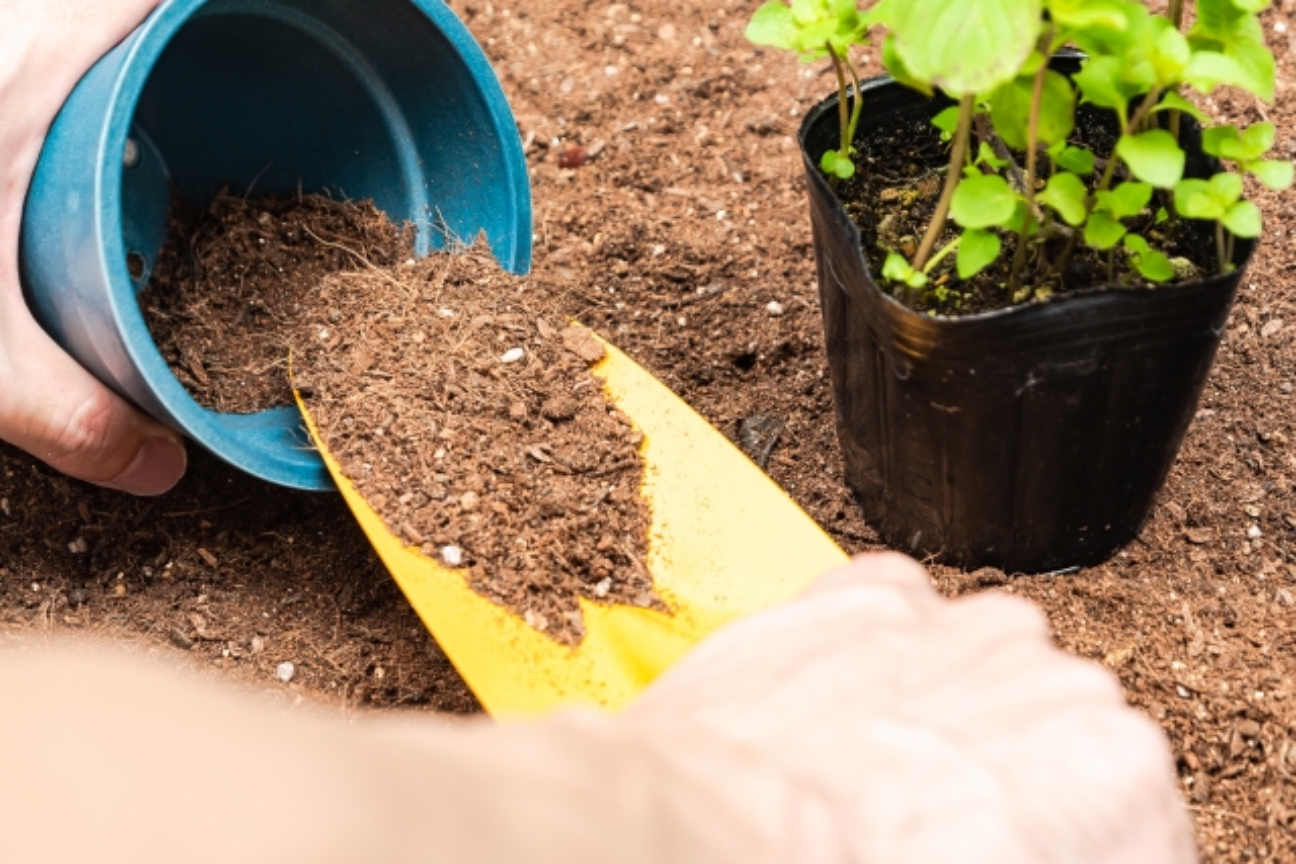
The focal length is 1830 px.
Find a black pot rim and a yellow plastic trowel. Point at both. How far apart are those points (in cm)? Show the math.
Black pot rim: at (1019, 308), depth ≈ 37.1 cm
Yellow plastic trowel: at (687, 565), depth ≈ 40.9 cm
Difference across the image ≈ 8.6 cm
Depth difference = 40.9 - 37.1 = 3.8 cm
Distance = √(difference across the image² + depth difference²) = √(8.6² + 3.8²) = 9.4 cm
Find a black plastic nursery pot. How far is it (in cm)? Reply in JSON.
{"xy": [1007, 393], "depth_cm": 38.8}
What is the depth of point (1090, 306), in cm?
37.1
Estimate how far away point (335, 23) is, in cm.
46.1
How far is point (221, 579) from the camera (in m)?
0.47
